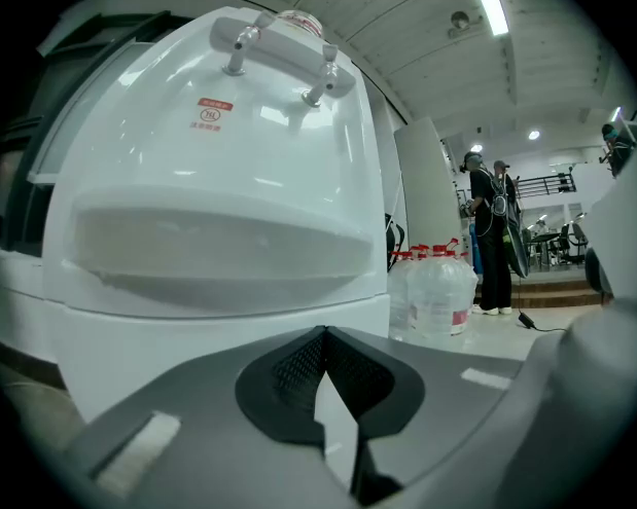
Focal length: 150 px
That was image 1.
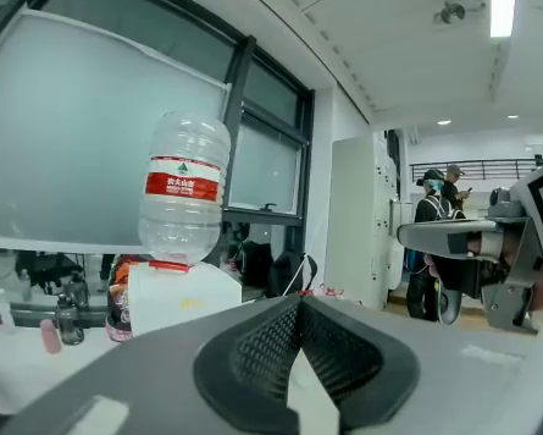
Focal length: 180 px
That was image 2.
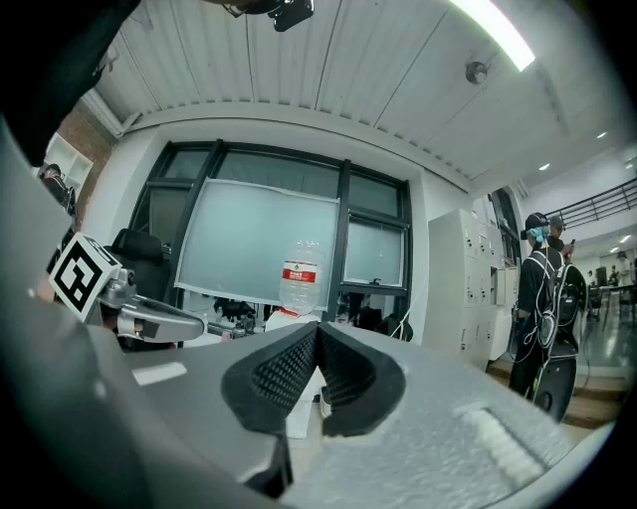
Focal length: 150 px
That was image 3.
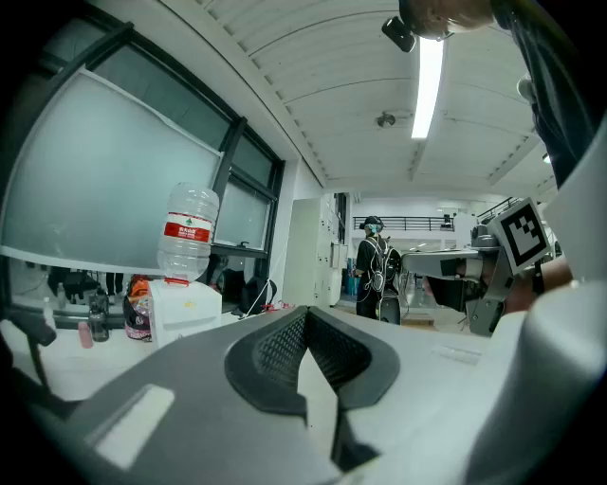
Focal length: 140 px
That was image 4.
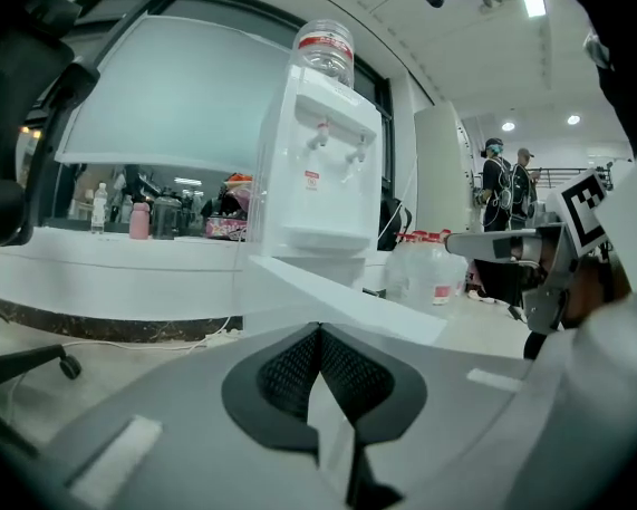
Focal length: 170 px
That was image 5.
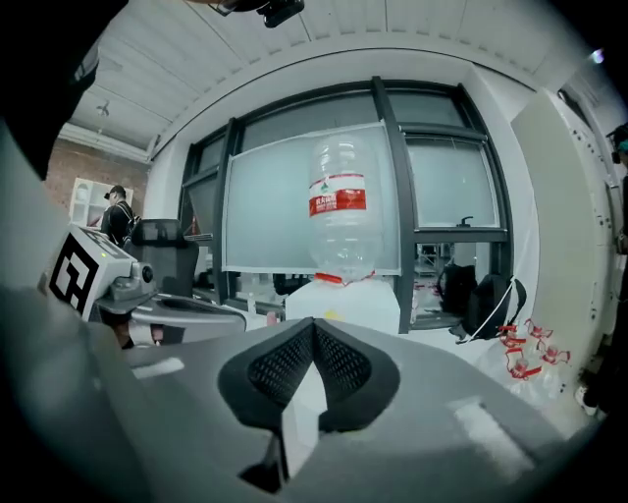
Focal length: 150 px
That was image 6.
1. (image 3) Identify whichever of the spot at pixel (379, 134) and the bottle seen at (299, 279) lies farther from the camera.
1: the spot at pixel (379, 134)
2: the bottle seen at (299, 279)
1
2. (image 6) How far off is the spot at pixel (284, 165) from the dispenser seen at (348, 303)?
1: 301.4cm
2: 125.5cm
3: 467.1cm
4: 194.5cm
2
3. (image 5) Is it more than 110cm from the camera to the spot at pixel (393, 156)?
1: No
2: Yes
2
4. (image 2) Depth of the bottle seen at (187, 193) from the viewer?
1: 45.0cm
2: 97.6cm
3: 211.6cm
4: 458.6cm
1
